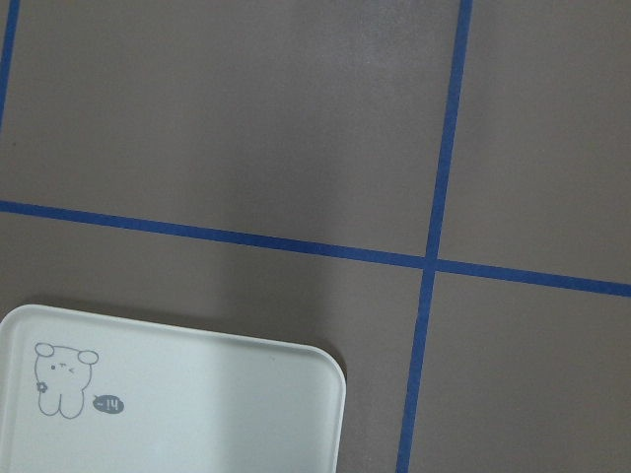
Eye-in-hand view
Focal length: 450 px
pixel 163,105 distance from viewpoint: 39.9 cm
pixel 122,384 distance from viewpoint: 39.7 cm
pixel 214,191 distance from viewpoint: 39.5 cm
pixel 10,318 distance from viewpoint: 40.0 cm
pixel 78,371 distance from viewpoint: 40.0 cm
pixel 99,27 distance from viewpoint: 40.5 cm
